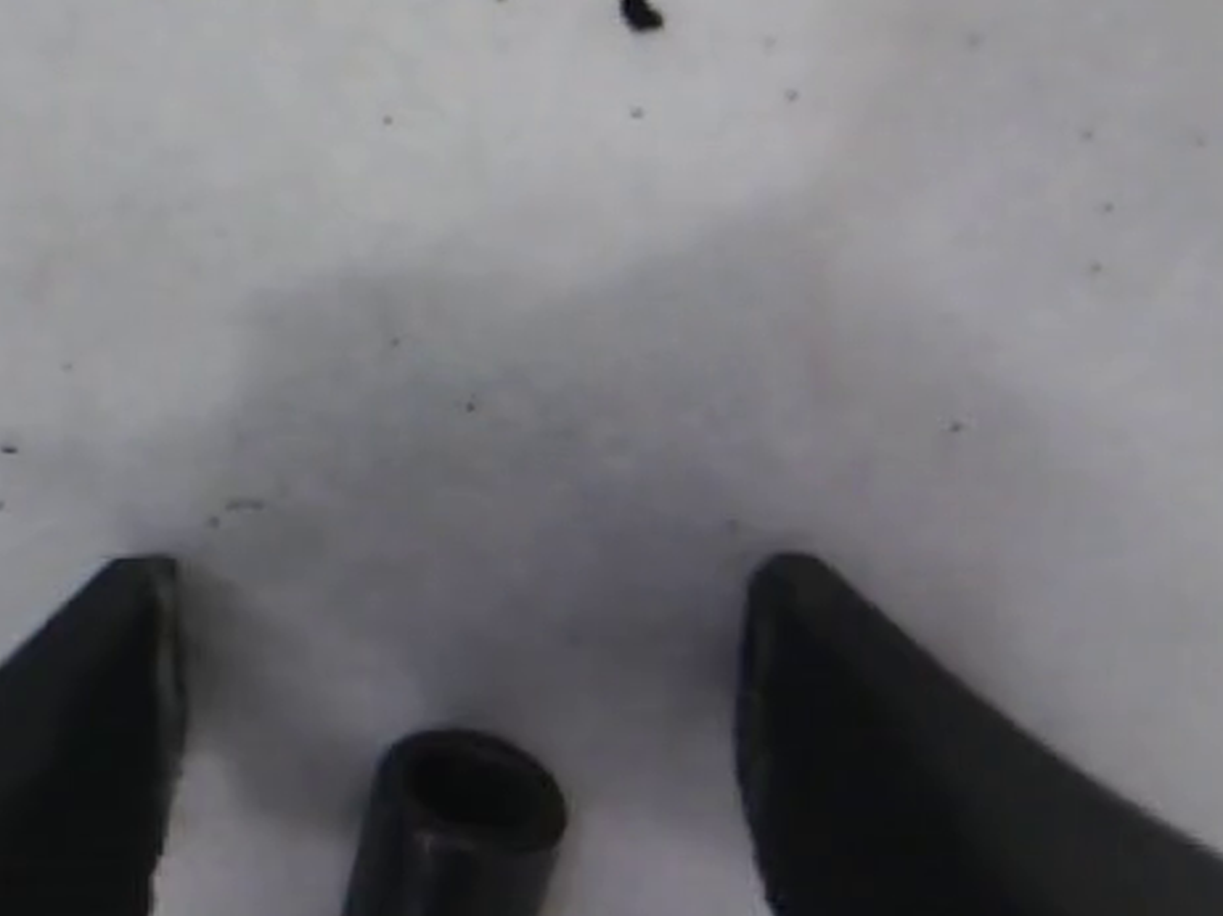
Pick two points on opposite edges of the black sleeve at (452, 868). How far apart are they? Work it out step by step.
Real size ~ 1.7 cm
Edges: (357, 845), (547, 892)
Size in pixels = sqrt((547 - 357)**2 + (892 - 845)**2) = 196 px
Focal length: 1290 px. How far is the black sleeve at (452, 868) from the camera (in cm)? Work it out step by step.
Distance from the camera = focal length * real size / size in pixels = 1290 * 1.7 / 196 = 11.2 cm
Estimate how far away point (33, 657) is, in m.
0.092
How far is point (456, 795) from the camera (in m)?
0.117
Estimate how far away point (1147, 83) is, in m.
0.115
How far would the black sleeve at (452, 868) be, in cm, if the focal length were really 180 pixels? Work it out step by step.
Distance from the camera = focal length * real size / size in pixels = 180 * 1.7 / 196 = 1.6 cm
